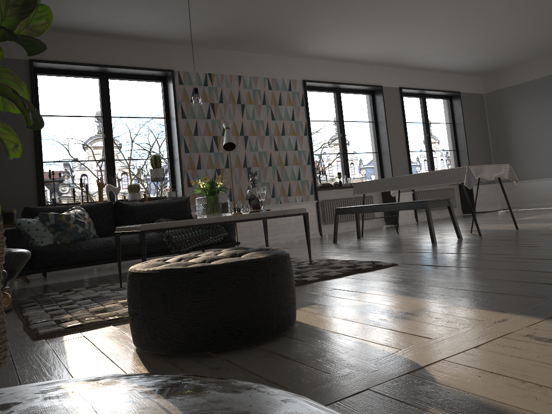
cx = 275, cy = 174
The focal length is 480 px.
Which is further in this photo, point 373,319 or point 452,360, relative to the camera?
point 373,319

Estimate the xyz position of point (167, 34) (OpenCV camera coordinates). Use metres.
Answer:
(-1.46, -1.88, 6.42)

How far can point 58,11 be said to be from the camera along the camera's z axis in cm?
542

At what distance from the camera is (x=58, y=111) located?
3490 centimetres

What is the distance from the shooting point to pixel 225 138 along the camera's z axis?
5976 millimetres

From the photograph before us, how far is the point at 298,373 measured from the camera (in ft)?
4.94

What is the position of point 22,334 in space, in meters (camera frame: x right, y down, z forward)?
(-1.33, 0.84, 2.51)

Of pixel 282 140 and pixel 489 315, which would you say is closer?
pixel 489 315

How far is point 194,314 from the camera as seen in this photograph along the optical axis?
5.81 feet

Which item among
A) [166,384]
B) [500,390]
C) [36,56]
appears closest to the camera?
[166,384]

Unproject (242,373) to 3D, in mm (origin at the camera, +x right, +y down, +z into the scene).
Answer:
(-110, 653, 1561)

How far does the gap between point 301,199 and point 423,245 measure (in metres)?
2.99

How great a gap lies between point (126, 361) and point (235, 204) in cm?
525

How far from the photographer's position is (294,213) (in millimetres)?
4038

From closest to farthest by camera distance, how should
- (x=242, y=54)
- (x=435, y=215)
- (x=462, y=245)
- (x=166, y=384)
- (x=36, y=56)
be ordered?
1. (x=166, y=384)
2. (x=462, y=245)
3. (x=36, y=56)
4. (x=242, y=54)
5. (x=435, y=215)

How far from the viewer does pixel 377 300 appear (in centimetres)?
247

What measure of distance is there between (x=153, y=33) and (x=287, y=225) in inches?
135

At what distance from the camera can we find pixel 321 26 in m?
6.67

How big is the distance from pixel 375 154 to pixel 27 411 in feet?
29.7

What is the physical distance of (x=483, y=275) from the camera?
9.39ft

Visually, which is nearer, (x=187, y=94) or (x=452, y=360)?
(x=452, y=360)

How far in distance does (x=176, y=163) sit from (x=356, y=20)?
320 cm

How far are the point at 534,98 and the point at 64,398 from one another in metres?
11.0
